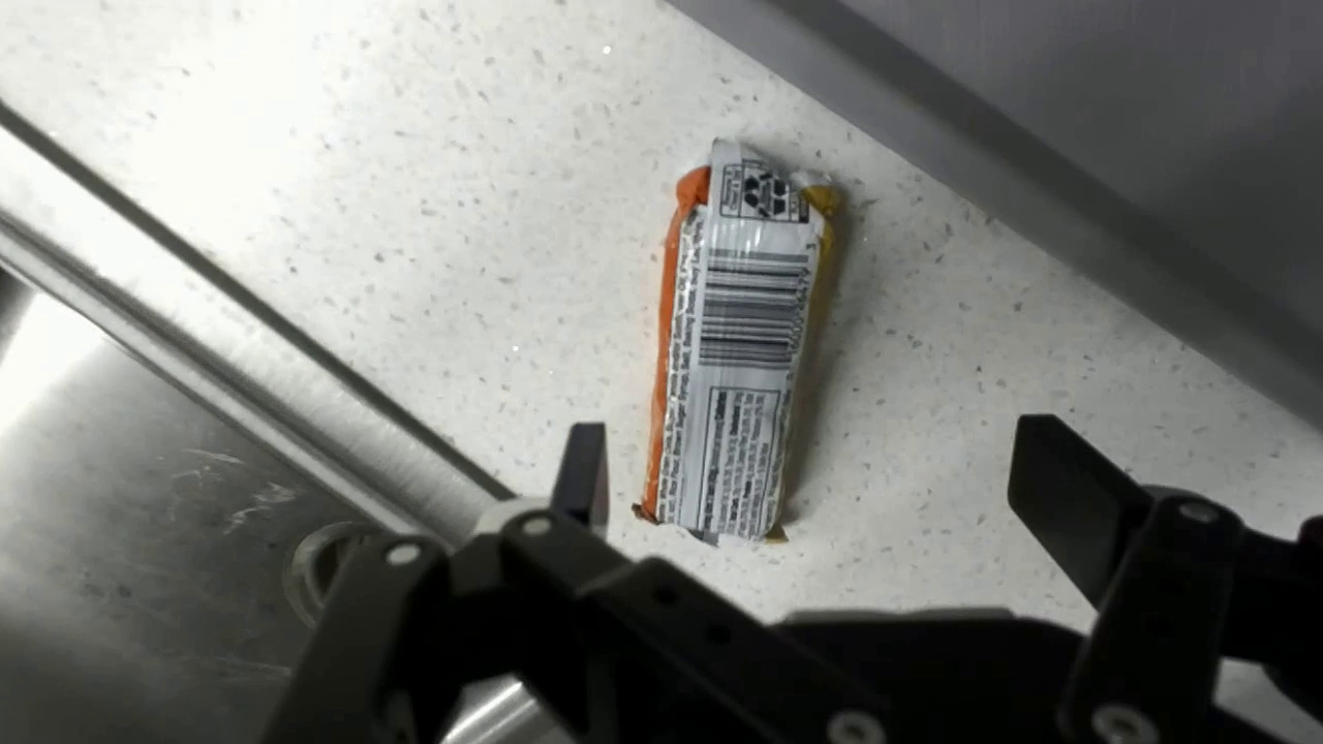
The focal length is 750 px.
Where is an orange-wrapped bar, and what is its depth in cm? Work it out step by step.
Pixel: (736, 362)
Edges: (694, 535), (770, 161)
Size in pixels = sqrt((770 - 694)**2 + (535 - 161)**2) = 382 px
True size ~ 10.9 cm
Depth = focal length * true size / size in pixels = 750 * 10.9 / 382 = 21.4 cm
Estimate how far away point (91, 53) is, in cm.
19.9
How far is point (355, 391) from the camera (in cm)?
24.2
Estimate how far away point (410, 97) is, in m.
0.199
